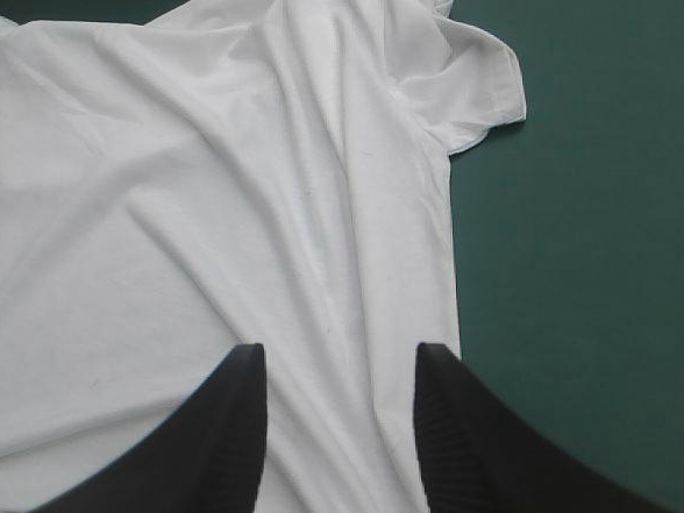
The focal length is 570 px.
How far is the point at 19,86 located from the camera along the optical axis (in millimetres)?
481

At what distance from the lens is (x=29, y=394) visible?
1.321 ft

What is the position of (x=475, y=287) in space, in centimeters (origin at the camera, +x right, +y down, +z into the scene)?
(8.8, 2.1, 38.3)

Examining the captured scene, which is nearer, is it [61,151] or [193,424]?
[193,424]

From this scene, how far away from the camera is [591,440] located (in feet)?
1.127

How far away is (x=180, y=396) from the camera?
1.272 ft

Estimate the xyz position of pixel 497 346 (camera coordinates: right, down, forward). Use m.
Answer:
(0.098, 0.056, 0.369)

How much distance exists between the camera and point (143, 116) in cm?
46.1

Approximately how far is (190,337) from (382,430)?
145 mm

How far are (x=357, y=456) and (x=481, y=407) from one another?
0.937 ft

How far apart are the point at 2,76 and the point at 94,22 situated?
9.0 centimetres

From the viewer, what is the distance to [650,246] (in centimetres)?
37.0

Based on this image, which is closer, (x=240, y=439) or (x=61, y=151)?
(x=240, y=439)

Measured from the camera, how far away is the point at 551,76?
421 mm

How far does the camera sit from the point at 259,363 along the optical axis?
0.113m

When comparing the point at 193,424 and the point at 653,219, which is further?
the point at 653,219

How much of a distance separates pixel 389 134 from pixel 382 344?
159 mm

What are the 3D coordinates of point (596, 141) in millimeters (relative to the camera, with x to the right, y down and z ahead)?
(175, -79, 399)

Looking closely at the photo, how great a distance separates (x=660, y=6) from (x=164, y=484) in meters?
0.484

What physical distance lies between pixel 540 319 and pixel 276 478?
19.4 cm

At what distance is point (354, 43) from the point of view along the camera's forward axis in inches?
17.23
